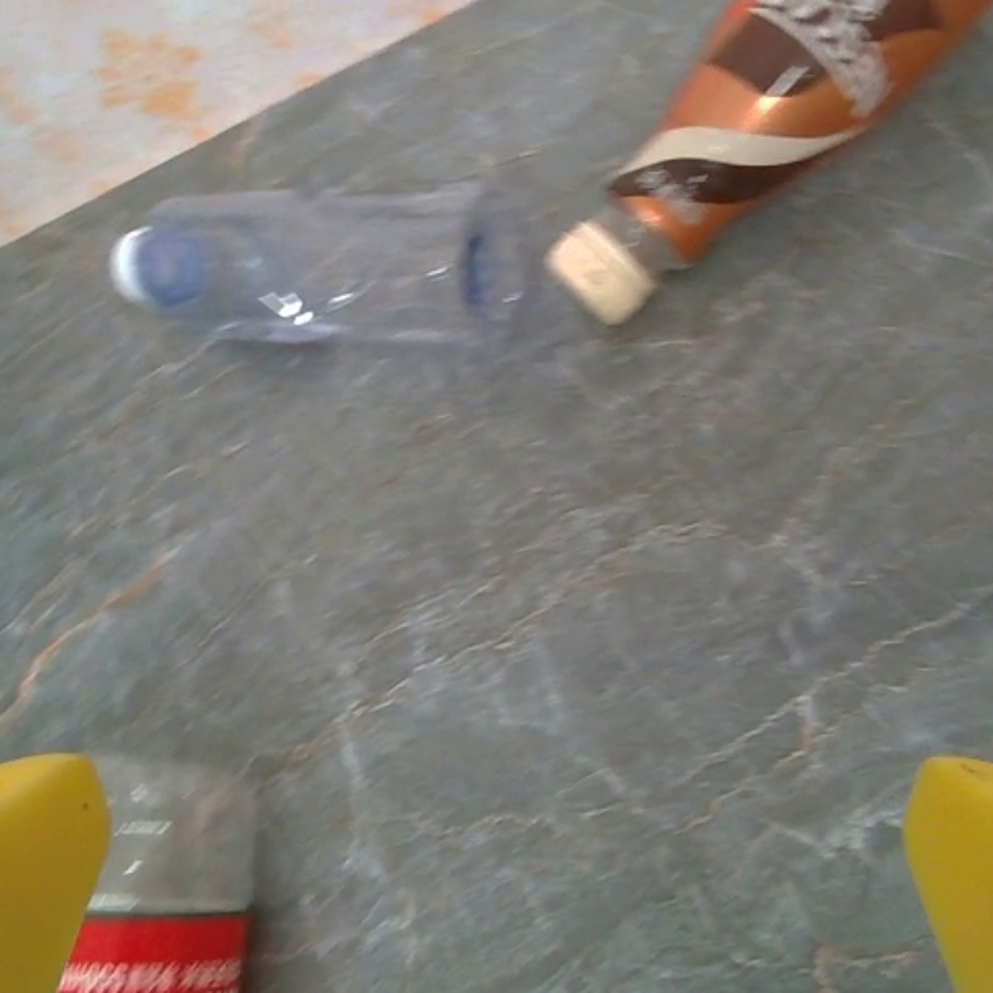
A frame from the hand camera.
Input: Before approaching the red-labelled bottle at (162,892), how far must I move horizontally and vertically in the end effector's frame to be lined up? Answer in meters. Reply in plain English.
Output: To center the red-labelled bottle at (162,892) on the tool axis, the gripper moves 0.089 m to the left and 0.113 m down.
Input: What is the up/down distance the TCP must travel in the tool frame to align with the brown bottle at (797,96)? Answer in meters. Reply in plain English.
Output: In the wrist camera image, the vertical offset of the brown bottle at (797,96) from the gripper's pointing line is 0.073 m up.
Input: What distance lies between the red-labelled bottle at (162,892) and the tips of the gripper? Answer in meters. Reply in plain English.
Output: Right now, the red-labelled bottle at (162,892) is 0.161 m from the gripper tips.
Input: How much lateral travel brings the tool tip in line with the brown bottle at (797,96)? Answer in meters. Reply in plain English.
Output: The sideways correction needed to align the end effector with the brown bottle at (797,96) is 0.082 m to the right.
